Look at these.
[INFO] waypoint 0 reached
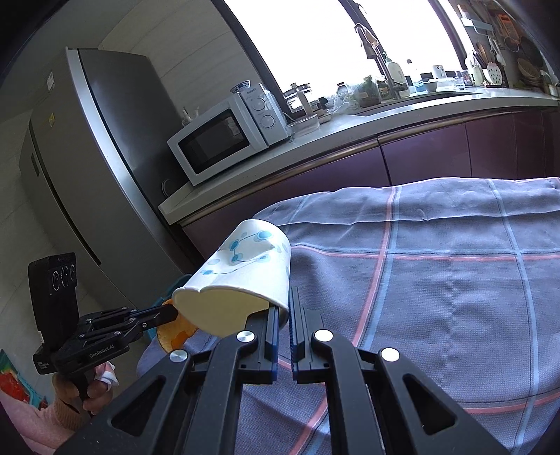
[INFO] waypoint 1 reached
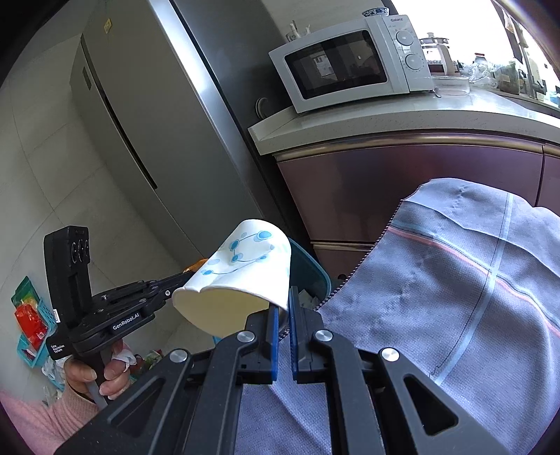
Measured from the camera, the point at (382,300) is 167 mm away.
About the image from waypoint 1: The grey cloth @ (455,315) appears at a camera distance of 121 mm.
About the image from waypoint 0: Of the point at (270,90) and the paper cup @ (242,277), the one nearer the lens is the paper cup @ (242,277).
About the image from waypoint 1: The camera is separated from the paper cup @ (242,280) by 116 mm.
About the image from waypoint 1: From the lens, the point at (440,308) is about 136 mm away.
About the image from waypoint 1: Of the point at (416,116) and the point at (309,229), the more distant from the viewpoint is the point at (309,229).
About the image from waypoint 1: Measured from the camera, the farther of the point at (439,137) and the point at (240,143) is the point at (240,143).
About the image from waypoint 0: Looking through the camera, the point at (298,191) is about 617 mm away.
